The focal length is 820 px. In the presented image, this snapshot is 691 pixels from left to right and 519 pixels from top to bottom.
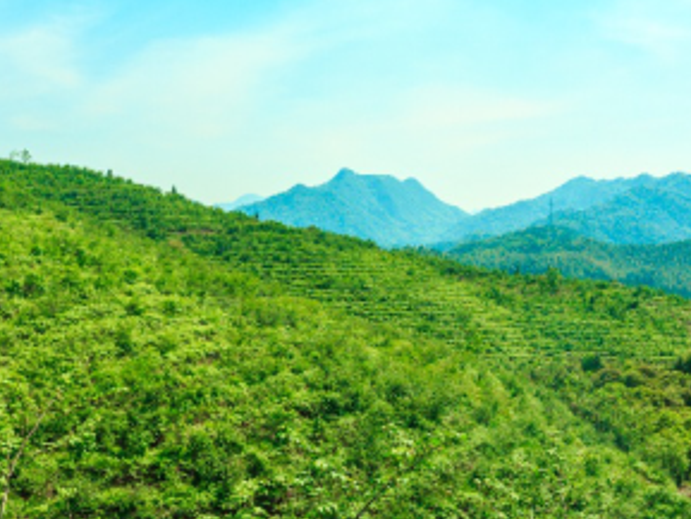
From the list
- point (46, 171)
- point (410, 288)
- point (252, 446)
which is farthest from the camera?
point (46, 171)

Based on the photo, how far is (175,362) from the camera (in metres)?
26.4

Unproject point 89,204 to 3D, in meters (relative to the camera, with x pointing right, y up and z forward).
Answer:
(-19.85, 4.23, 66.74)

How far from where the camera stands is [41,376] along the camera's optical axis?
24.2m

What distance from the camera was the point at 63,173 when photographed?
77.0 m

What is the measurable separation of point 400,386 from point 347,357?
2.59 m

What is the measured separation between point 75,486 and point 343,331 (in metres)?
18.6

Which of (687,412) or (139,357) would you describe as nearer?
(139,357)

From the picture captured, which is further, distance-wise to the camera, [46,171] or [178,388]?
[46,171]

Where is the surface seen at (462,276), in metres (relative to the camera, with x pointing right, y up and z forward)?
(11.09, -1.62, 75.37)

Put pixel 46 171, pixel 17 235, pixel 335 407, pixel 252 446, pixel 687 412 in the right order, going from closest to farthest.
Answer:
1. pixel 252 446
2. pixel 335 407
3. pixel 17 235
4. pixel 687 412
5. pixel 46 171

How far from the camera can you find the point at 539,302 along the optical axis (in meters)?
73.0

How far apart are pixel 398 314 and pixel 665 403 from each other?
19.4m

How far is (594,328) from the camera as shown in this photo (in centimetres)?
6869

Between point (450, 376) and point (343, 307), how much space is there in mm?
20794

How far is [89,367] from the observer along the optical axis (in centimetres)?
2429

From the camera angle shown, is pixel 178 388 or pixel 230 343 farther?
pixel 230 343

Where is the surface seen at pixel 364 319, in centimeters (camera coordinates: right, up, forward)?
(129, -357, 4823)

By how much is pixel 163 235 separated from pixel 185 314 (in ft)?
102

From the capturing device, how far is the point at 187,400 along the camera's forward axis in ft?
78.1

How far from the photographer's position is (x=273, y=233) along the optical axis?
68.7 meters

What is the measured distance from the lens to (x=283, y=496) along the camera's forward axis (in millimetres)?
19862

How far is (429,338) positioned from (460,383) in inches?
672
